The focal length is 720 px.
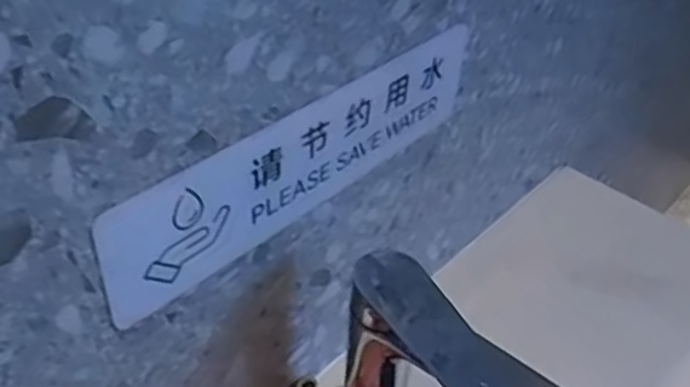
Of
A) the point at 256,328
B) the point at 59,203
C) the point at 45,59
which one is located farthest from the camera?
the point at 256,328

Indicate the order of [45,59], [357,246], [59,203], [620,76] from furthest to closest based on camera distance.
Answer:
1. [620,76]
2. [357,246]
3. [59,203]
4. [45,59]

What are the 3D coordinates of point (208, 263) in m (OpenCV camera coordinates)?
(-0.077, 0.039, 0.408)

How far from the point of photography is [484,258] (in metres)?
0.763

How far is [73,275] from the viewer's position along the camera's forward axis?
336 millimetres

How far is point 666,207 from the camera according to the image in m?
1.734

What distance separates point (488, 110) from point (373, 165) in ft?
0.511

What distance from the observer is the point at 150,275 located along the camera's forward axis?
1.228 ft

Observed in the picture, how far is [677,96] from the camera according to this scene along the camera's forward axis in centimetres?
161.2

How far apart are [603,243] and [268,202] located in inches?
17.23

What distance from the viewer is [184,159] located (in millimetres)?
354

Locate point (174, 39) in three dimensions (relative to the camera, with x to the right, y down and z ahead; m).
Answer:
(-0.074, -0.067, 0.314)

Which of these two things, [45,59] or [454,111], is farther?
[454,111]

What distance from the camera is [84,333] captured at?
36.0 centimetres

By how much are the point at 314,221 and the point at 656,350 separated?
1.344 ft

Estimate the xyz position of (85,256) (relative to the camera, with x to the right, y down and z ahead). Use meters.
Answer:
(-0.121, 0.030, 0.336)

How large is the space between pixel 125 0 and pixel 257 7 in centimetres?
7.4

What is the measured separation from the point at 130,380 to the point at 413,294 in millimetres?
169

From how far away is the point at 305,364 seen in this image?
22.22 inches

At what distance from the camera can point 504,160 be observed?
2.263ft

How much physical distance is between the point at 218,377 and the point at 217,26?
0.252 m

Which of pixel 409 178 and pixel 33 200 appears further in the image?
pixel 409 178

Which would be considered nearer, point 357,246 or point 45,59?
point 45,59
